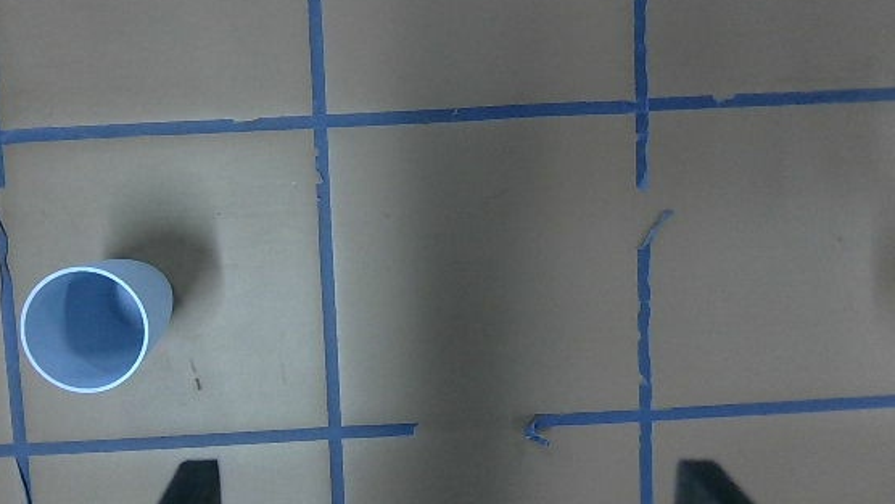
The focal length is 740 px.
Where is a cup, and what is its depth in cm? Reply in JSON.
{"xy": [95, 316], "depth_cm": 54.9}
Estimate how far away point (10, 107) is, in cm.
55.0
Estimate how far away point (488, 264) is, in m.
0.57
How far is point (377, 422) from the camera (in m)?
0.58
